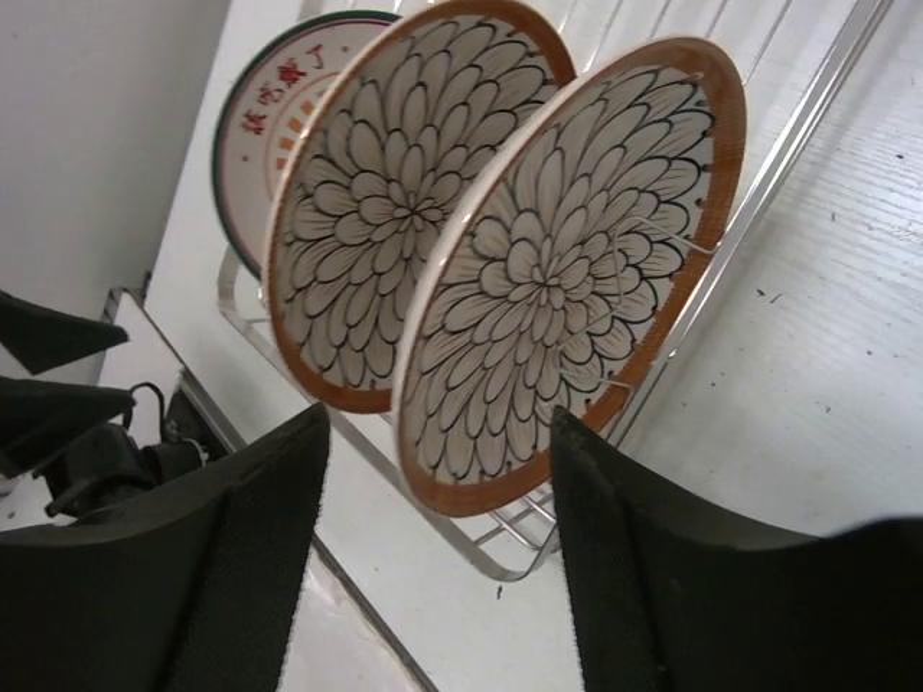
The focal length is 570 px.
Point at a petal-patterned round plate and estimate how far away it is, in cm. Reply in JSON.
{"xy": [517, 320], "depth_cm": 24.0}
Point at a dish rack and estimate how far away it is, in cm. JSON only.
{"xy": [508, 541], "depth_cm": 39.0}
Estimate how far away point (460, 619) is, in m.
0.415
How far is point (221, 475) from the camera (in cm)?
9.6
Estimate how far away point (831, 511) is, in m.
0.275
